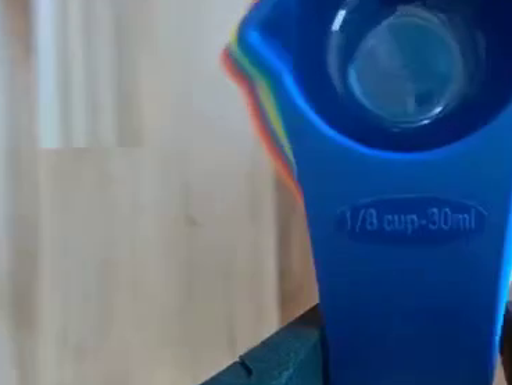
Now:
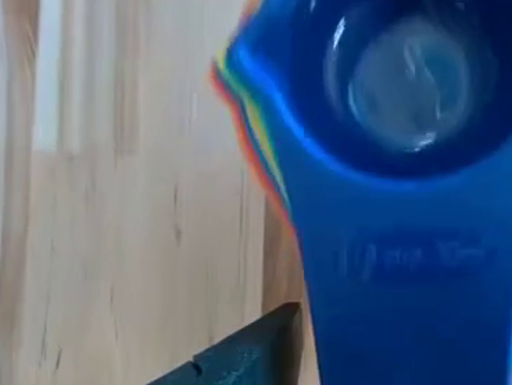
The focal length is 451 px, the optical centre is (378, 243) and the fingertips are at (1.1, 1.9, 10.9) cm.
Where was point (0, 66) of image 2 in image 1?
out of view
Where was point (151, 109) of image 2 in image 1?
[156, 104]
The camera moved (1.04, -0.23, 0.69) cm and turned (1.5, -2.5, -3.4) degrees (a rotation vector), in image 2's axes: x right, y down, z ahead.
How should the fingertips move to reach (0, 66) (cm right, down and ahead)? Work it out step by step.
In image 1: out of view, so can't triangulate
Depth ≈ 16.4 cm
Right of the camera ≈ -14.0 cm
Down from the camera ≈ -6.5 cm
From the fingertips = (right, down, depth) − fingertips = (-14.0, -6.5, 16.4) − (1.1, 1.9, 10.9) = (-15.1, -8.4, 5.5) cm
If I closed now, would that point be between the fingertips? no
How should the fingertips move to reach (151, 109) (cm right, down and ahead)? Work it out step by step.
In image 1: (156, 104)
Lens distortion: small
Corrected for the turn = (156, 104) rotated by (-1.5, 2.5, 3.4) degrees = (190, 107)
Disparity in x = 190 − 151 = 39 px
Pixels from centre = 190 − 378 = -188 px
Depth = (focal length × move right − pixels from centre × move ahead) / disparity = (451 × 1.04 − (-188) × 0.69) / 39 = (469.04 − (-129.72)) / 39 = 598.76 / 39 = 15.4 cm
Right of the camera = (x − centre x) × depth / focal length = (151 − 378) × 15.4 / 451 = -7.8 cm
Down from the camera = (y − centre y) × depth / focal length = (109 − 243) × 15.4 / 451 = -4.6 cm
From the fingertips = (right, down, depth) − fingertips = (-7.8, -4.6, 15.4) − (1.1, 1.9, 10.9) = (-8.9, -6.5, 4.5) cm
If I closed now, would that point be between the fingertips? no
